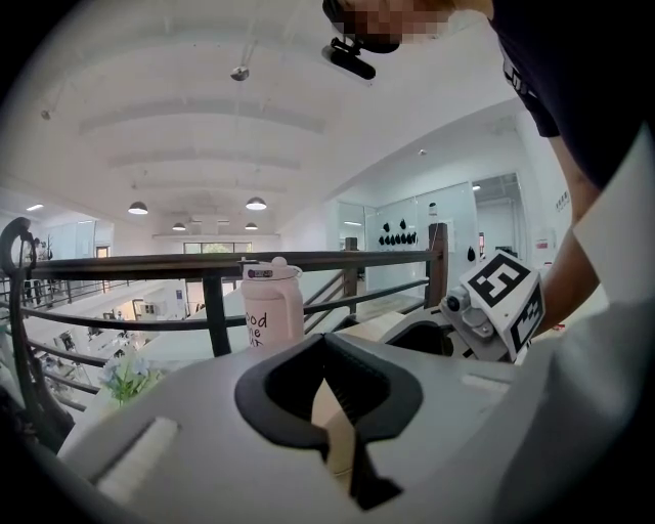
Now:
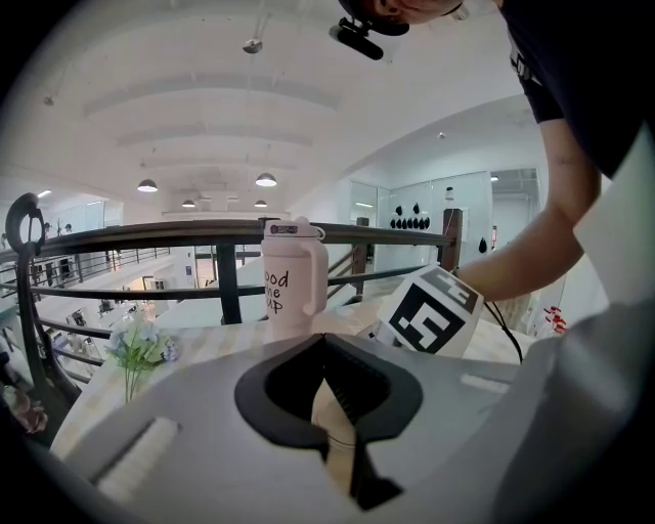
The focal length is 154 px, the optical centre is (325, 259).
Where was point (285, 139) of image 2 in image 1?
[273, 163]
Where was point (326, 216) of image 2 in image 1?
[316, 236]
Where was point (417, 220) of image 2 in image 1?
[404, 235]
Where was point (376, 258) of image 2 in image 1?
[367, 275]
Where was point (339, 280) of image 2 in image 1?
[327, 306]
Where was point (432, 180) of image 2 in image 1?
[416, 196]
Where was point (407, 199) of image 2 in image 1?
[394, 215]
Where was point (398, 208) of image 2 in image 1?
[385, 225]
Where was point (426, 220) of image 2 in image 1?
[413, 235]
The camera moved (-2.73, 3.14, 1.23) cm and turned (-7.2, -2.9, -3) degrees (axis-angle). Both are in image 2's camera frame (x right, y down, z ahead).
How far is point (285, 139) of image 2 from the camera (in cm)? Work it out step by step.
In image 1: (273, 163)
Lens distortion: too large to triangulate
Depth ≈ 356.6 cm
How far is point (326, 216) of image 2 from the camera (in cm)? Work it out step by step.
In image 1: (316, 236)
Lens distortion: small
Corrected for the turn = (316, 236) rotated by (7.2, 2.9, 3) degrees = (325, 216)
Shift in x = 325 - 326 = -1 px, too small to triangulate
Depth ≈ 401.6 cm
